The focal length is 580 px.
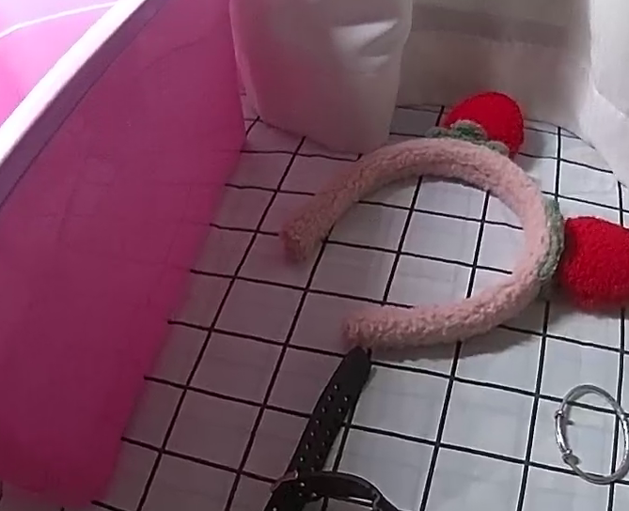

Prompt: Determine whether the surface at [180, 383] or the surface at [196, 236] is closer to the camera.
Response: the surface at [180, 383]

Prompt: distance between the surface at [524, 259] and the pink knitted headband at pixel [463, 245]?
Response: 5.2 cm

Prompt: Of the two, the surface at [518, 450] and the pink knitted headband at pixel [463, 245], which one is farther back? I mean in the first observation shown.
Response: the pink knitted headband at pixel [463, 245]

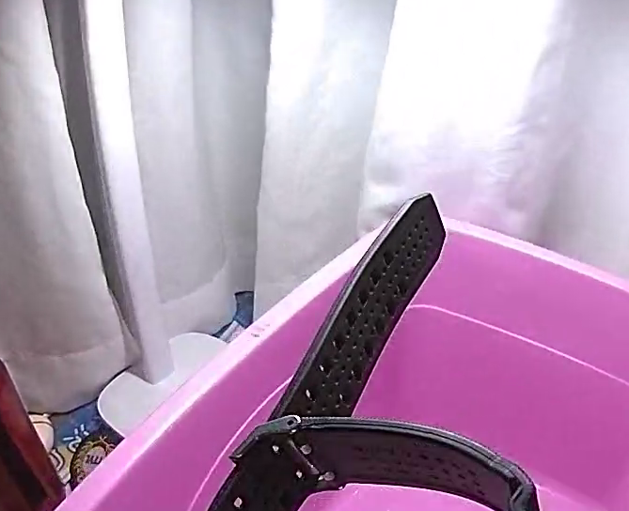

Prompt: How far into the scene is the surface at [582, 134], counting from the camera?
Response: 36.7 cm

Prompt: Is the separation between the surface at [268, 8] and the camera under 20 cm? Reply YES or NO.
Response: NO

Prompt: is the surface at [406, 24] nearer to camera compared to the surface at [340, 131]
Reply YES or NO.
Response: YES

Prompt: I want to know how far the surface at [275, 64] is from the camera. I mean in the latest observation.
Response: 41.8 cm

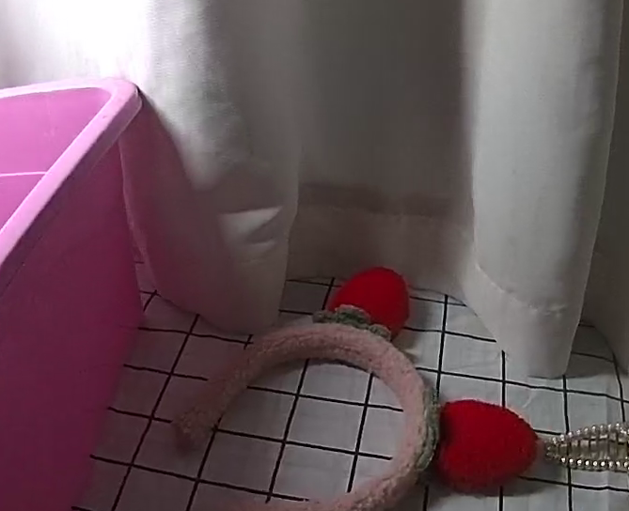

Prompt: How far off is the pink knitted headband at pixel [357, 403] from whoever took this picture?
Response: 37.9 cm

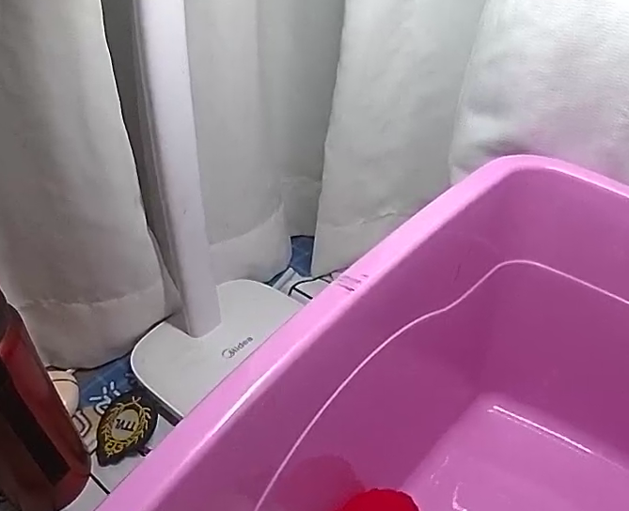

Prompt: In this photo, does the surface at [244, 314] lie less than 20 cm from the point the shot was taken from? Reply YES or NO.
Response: NO

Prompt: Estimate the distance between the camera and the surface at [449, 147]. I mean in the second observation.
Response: 36.2 cm

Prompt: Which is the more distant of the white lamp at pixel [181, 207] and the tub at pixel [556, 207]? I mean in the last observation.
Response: the white lamp

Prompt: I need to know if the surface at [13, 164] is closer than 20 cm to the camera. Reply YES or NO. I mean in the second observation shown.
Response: NO

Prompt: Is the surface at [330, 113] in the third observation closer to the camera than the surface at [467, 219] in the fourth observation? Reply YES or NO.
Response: NO

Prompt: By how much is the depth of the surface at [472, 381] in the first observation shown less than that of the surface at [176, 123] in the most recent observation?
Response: 4.6 cm

